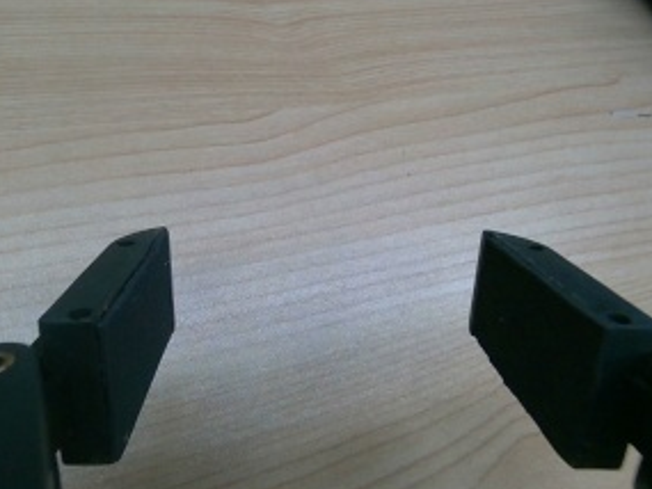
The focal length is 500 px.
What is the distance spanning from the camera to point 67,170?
144 mm

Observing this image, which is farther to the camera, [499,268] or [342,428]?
[342,428]

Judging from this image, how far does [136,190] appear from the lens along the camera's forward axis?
5.73 inches

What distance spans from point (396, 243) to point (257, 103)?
70mm

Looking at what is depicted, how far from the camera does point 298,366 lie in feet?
0.430

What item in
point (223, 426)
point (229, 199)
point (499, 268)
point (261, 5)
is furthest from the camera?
point (261, 5)

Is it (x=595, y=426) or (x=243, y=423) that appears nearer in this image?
(x=595, y=426)

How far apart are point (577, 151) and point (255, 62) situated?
128 mm

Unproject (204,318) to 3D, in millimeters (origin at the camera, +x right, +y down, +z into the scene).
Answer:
(-33, 20, 131)

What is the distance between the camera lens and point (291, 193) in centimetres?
15.9

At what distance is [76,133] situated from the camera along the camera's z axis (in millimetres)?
151

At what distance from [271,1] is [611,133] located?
150 millimetres

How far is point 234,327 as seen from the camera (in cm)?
13.2

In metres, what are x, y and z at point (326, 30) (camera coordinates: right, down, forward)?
(0.000, -0.089, 0.206)

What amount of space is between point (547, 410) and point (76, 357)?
7.2 cm

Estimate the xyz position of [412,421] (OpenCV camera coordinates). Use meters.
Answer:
(0.022, 0.046, 0.131)

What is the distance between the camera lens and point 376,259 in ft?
0.503

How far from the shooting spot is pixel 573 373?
76 millimetres

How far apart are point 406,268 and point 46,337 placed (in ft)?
0.360

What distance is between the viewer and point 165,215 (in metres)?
0.144

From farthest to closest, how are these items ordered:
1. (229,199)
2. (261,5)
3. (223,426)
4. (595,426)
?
(261,5)
(229,199)
(223,426)
(595,426)

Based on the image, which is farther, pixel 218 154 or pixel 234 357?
pixel 218 154
